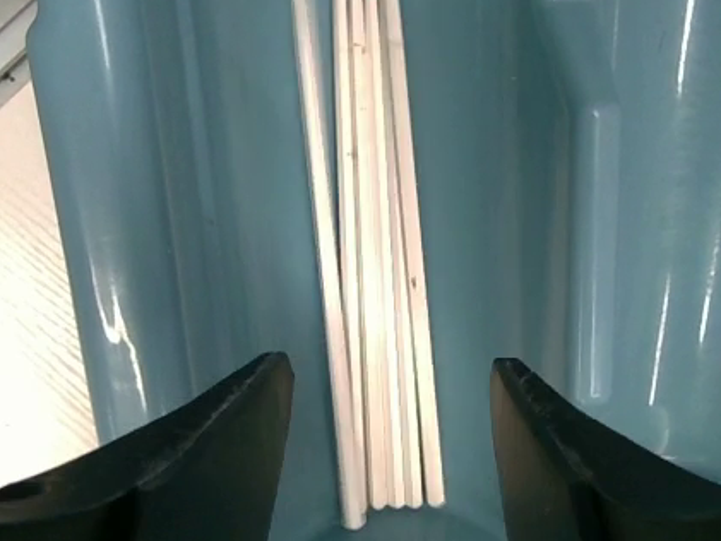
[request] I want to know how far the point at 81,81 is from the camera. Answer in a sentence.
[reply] Looking through the camera, the point at 81,81 is about 150 millimetres away.
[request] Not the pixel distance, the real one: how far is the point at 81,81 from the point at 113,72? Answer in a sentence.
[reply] A straight line from the point at 81,81 to the point at 113,72 would be 7 millimetres long.
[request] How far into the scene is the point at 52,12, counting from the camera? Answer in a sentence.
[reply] The point at 52,12 sits 146 millimetres from the camera.
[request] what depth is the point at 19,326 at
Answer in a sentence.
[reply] From the lens, the point at 19,326 is about 251 millimetres away.
